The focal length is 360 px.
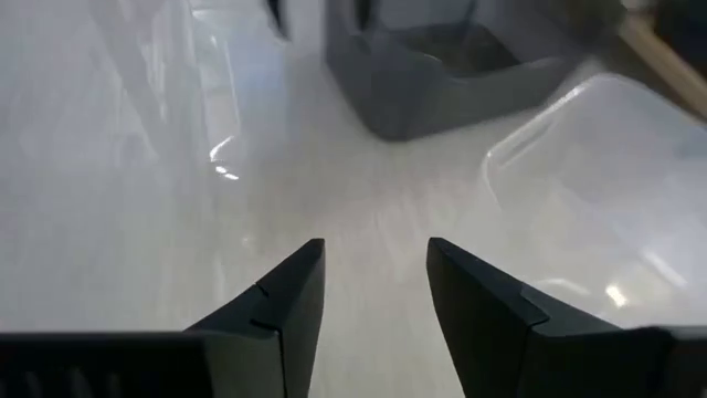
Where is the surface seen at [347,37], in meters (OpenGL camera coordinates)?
(-0.004, 0.114, -0.254)

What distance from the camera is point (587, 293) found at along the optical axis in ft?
0.715

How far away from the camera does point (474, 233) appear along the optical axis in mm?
231

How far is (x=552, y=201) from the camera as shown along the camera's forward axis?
0.255 meters

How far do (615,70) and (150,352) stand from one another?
460 millimetres

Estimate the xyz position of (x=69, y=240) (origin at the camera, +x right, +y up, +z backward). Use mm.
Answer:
(-155, -22, -195)

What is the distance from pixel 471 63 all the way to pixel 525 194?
14.5cm

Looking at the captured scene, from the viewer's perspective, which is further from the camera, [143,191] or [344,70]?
[344,70]

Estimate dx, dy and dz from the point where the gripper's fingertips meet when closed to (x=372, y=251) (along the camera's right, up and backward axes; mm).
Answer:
(1, -12, -106)

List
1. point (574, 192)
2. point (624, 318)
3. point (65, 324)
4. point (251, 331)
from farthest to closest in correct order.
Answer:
point (574, 192) > point (624, 318) > point (65, 324) > point (251, 331)

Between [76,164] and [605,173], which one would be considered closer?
[76,164]

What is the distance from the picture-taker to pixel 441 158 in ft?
0.864

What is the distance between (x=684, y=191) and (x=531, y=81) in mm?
151

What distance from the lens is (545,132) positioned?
29.5 centimetres

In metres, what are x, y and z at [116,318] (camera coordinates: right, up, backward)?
(-0.117, -0.059, -0.176)

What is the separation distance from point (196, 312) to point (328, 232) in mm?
83

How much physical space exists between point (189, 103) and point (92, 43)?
0.348 ft

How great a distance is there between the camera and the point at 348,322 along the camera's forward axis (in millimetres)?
190

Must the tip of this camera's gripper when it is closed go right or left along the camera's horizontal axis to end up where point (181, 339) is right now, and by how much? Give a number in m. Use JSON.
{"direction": "left", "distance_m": 0.028}

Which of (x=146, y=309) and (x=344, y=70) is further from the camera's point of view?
(x=344, y=70)

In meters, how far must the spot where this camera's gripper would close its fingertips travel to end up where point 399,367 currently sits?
0.098

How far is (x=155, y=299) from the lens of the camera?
184 mm

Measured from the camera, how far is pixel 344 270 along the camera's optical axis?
20.6 centimetres

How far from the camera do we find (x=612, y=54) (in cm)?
37.6

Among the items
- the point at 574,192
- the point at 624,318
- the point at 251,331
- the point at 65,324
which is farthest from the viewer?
the point at 574,192

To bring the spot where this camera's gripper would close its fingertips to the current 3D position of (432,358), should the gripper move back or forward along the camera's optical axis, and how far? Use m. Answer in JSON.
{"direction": "forward", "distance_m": 0.076}

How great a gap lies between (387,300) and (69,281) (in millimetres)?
166
